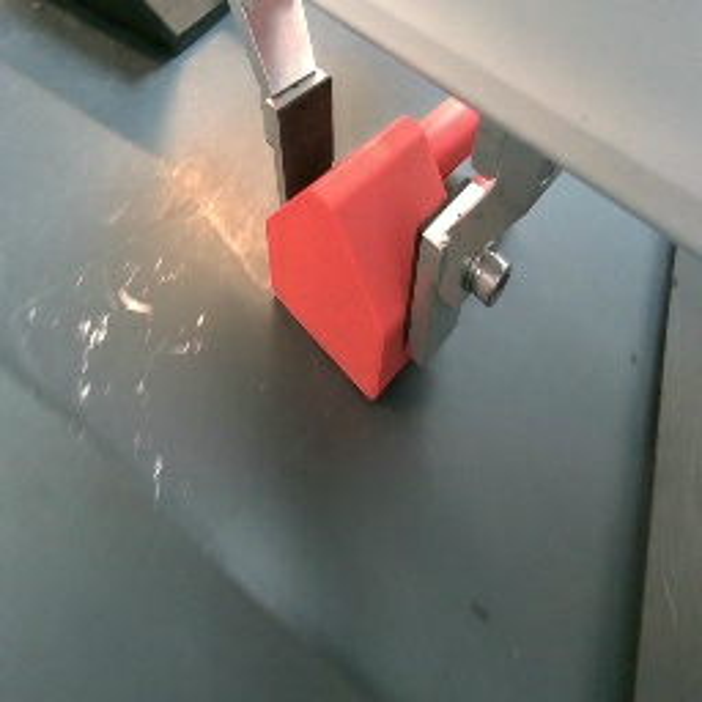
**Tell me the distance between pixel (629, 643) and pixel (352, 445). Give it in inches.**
Approximately 3.5 inches.

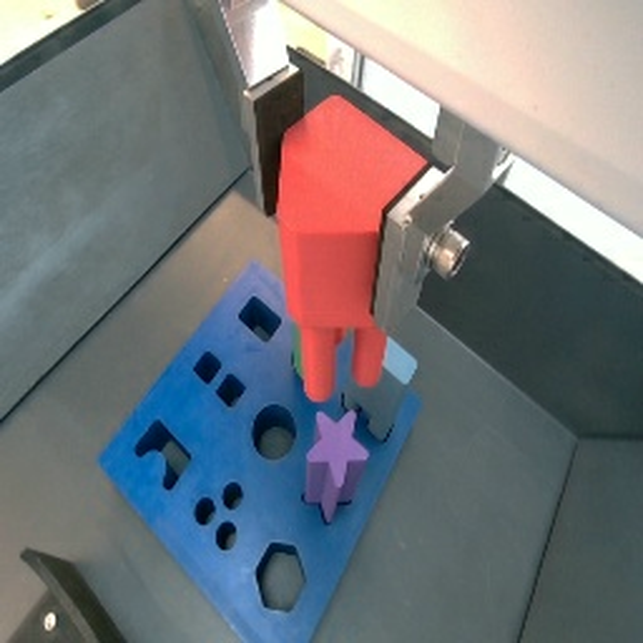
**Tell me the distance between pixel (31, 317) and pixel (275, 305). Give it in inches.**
Approximately 10.8 inches.

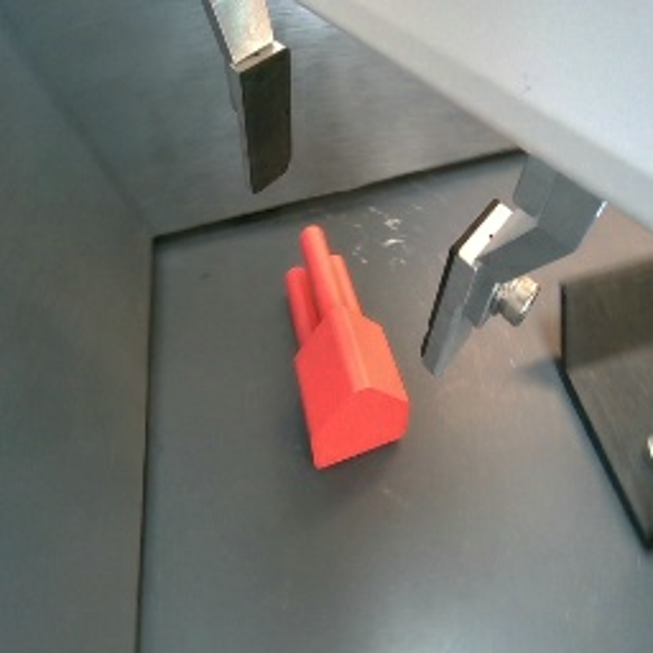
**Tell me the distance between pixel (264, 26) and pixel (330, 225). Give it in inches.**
Approximately 7.0 inches.

